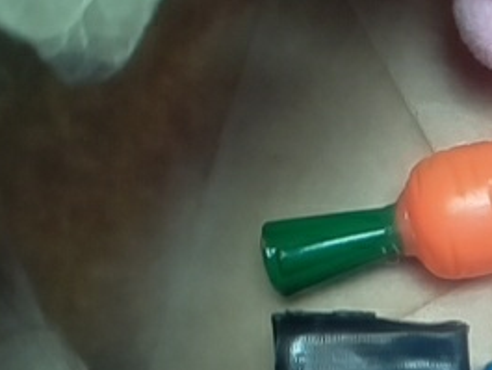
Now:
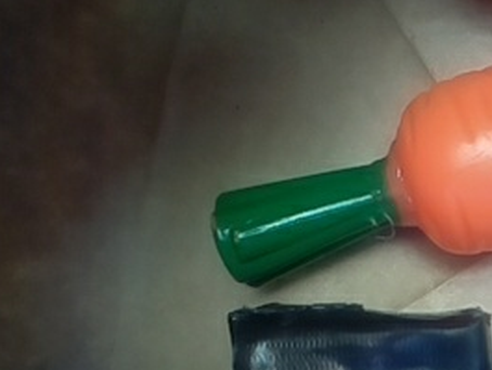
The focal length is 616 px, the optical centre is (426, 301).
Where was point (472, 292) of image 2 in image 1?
[452, 310]
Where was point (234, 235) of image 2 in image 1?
[280, 254]
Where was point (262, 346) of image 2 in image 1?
[299, 340]
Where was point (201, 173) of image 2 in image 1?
[242, 206]
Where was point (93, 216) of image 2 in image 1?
[155, 234]
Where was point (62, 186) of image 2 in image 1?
[134, 208]
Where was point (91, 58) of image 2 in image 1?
[166, 111]
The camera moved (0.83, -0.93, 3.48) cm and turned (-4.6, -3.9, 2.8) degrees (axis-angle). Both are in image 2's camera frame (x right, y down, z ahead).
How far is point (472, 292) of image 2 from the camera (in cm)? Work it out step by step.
Same point in image 1: (452, 310)
Lens distortion: small
With the camera's turn undone = (452, 310) rotated by (4.6, 3.9, -2.8) degrees = (493, 258)
Parallax in y = 258 - 292 = -34 px
Pixels from centre = 258 - 301 = -43 px
Depth = (focal length * move down - pixels from centre * move ahead) / parallax = (616 * (-0.93) - (-43) * 3.48) / (-34) = (-572.88 - (-149.64)) / (-34) = -423.24 / (-34) = 12.4 cm
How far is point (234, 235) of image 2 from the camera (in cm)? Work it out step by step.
Same point in image 1: (280, 254)
Lens distortion: small
With the camera's turn undone = (280, 254) rotated by (4.6, 3.9, -2.8) degrees = (319, 211)
Parallax in x = 319 - 234 = 85 px
Pixels from centre = 319 - 426 = -107 px
Depth = (focal length * move right - pixels from centre * move ahead) / parallax = (616 * 0.83 - (-107) * 3.48) / 85 = (511.28 - (-372.36)) / 85 = 883.64 / 85 = 10.4 cm
